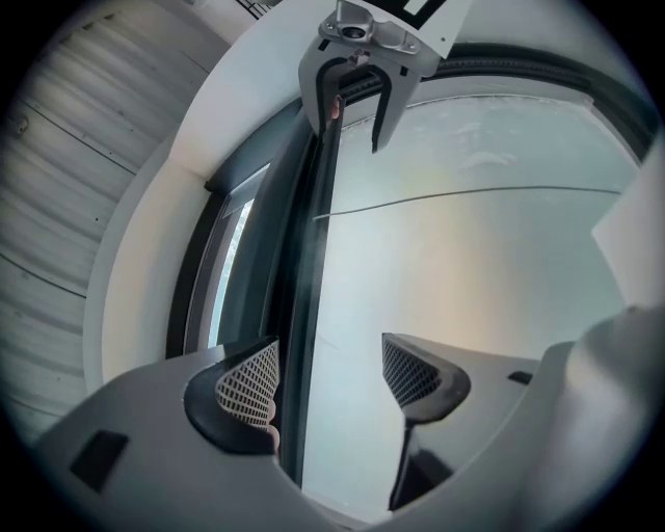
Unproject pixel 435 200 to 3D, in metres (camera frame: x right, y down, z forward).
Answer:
(0.131, -0.081, 0.171)

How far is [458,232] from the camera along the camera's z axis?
0.480ft

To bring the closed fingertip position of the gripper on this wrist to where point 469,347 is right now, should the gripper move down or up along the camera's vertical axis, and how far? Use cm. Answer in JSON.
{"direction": "down", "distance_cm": 2.5}

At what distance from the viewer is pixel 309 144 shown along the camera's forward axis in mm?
183

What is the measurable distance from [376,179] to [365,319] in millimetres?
211

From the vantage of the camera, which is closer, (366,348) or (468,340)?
(468,340)

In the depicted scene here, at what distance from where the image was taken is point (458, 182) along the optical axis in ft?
0.524

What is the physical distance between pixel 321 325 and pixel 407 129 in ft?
1.244

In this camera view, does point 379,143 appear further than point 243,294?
Yes

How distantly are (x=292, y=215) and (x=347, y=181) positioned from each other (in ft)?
0.537

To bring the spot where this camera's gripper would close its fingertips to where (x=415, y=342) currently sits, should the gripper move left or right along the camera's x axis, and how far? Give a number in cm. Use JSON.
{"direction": "right", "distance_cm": 4.5}

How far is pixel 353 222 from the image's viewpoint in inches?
8.78

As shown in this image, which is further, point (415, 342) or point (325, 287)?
point (325, 287)

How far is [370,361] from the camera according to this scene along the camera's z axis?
0.151 m

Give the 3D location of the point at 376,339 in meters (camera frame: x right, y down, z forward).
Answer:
(0.047, 0.082, 0.157)

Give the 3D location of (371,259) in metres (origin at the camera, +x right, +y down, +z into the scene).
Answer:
(0.048, -0.006, 0.191)

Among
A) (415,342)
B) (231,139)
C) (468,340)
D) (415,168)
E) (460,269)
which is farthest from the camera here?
(231,139)

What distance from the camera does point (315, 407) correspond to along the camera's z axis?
0.157 m

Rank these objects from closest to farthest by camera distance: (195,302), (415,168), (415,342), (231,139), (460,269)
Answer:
(415,342) → (460,269) → (415,168) → (231,139) → (195,302)

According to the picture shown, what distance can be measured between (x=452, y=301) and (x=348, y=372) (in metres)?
0.135

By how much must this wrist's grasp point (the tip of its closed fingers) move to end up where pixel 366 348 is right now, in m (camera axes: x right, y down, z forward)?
(0.029, 0.040, 0.048)

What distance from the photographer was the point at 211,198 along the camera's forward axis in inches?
25.95

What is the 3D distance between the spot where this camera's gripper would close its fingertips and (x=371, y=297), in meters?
0.076

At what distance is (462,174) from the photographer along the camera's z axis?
159 millimetres

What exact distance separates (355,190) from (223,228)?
67.5 centimetres

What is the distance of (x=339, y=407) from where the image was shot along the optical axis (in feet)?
0.476

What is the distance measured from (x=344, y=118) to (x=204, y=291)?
0.795 meters
